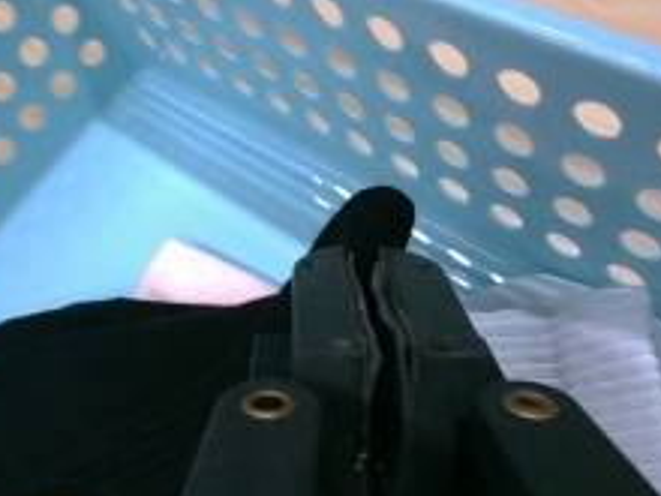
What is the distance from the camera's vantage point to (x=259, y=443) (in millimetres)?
65

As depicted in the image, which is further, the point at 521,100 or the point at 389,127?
the point at 389,127

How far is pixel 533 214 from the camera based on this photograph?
0.152 meters

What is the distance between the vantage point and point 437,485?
7.8 centimetres

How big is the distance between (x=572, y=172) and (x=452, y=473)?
75 mm

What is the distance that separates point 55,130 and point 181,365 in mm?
108

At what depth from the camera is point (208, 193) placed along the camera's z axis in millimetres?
209

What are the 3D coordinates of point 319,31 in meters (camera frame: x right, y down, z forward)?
(-0.003, -0.049, 0.148)

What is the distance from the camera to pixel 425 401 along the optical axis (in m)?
0.077

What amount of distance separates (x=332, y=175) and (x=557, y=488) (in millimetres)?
148

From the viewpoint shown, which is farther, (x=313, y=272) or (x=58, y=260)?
(x=58, y=260)

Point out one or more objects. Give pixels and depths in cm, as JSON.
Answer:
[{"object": "black cloth", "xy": [58, 383], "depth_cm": 16.2}, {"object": "white ribbed cloth", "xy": [584, 365], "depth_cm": 13.5}]

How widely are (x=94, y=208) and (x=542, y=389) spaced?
0.177 meters

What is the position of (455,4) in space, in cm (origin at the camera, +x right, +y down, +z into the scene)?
(2.2, -4.2, 11.5)

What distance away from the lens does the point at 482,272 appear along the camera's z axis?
0.582 feet

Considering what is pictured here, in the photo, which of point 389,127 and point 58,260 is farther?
point 58,260

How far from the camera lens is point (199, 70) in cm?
21.0

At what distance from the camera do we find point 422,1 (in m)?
0.119
